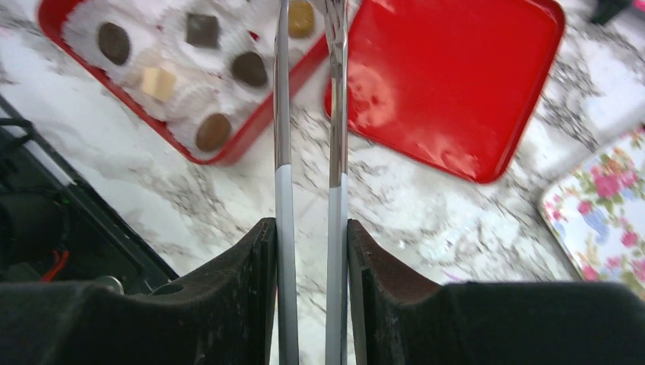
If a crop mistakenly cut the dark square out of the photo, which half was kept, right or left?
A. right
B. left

A

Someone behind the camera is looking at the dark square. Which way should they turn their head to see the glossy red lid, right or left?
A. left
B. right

B

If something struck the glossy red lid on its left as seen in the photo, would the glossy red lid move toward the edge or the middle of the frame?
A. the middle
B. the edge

B

